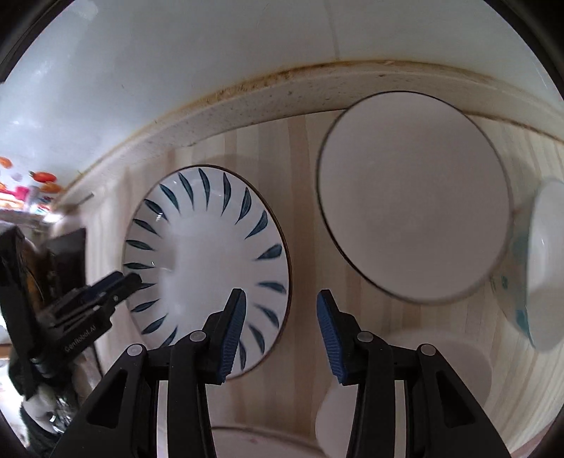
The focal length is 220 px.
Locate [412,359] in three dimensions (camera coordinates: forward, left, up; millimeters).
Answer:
(62, -50, -46)

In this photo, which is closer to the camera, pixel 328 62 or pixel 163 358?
pixel 163 358

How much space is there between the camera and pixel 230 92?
145mm

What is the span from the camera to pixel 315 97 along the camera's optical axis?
0.147 meters

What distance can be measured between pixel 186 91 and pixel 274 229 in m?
0.137

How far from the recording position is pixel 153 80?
0.114 m

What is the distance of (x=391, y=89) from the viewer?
0.126 metres

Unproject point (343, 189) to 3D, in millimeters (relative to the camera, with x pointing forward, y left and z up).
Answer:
(103, -31, 24)

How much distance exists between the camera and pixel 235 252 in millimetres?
177

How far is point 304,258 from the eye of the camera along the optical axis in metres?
0.161

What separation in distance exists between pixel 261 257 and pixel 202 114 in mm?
134

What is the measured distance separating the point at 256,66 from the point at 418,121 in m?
0.117

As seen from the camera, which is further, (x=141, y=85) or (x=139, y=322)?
(x=139, y=322)

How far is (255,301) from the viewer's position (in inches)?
6.36

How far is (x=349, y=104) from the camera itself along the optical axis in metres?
0.151

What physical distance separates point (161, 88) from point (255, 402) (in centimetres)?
28.7

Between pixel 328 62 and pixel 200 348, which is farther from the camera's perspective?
pixel 328 62
